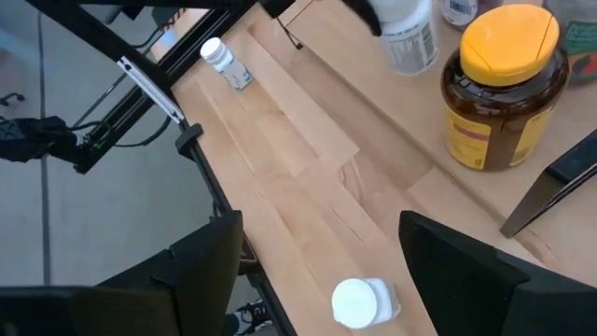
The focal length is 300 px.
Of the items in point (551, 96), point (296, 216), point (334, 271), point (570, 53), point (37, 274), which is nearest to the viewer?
point (551, 96)

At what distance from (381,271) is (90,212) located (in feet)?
7.84

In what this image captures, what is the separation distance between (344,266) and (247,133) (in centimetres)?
25.8

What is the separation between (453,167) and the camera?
291mm

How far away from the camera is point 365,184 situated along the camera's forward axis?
36.9cm

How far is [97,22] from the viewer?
50.6cm

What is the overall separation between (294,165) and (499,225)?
24.8 cm

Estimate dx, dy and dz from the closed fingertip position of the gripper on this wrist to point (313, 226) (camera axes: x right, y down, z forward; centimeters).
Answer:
(1.1, 5.0, 27.2)

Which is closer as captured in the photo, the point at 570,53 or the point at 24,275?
the point at 570,53

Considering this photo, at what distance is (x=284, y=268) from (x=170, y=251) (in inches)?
12.70

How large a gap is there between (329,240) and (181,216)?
4.967 feet

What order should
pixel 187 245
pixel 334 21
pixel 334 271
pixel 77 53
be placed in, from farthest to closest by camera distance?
pixel 77 53 → pixel 334 21 → pixel 334 271 → pixel 187 245

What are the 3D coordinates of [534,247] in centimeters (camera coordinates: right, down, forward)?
(21.8, 6.9, 27.5)

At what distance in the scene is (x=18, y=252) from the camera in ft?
7.80

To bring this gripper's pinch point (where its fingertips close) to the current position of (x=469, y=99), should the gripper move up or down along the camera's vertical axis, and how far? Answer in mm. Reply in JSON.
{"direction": "up", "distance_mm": 65}

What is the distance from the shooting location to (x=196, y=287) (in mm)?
69

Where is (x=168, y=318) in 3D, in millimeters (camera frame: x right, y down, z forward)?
(-24, 28, 57)

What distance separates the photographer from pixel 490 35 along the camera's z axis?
177 millimetres

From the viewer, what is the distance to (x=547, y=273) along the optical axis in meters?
0.06

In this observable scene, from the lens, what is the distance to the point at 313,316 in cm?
34.2

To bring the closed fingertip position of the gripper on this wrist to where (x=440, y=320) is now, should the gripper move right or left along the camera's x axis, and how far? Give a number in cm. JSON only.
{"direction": "right", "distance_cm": 2.9}

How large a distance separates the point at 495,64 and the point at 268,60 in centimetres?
41.6

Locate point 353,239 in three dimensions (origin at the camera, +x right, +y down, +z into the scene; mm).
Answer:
(65, 79, 353)

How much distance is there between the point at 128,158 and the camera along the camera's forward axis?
2156 millimetres

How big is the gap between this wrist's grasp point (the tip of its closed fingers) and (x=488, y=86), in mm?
147

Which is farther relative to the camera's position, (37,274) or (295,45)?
(37,274)

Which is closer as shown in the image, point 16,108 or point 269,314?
point 269,314
